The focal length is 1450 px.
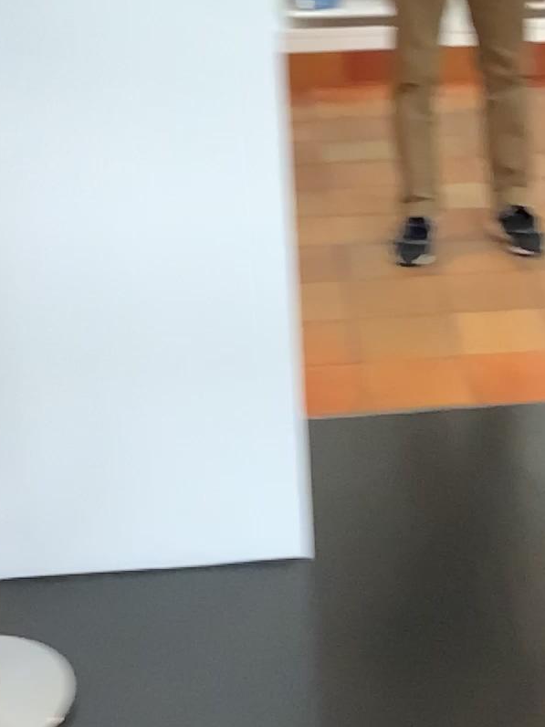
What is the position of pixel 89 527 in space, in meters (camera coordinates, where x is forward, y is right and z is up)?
(2.61, -0.33, -0.29)

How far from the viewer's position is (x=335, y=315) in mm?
3642

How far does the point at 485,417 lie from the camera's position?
122 inches

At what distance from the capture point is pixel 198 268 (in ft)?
7.87

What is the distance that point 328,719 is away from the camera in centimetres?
223

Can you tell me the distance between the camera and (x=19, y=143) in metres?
2.31

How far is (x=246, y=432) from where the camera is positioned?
253cm

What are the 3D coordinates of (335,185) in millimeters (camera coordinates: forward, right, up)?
(4604, 199, 558)

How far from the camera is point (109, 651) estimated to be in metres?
2.44

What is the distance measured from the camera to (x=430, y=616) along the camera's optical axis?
2458 millimetres

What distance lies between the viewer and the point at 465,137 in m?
4.73
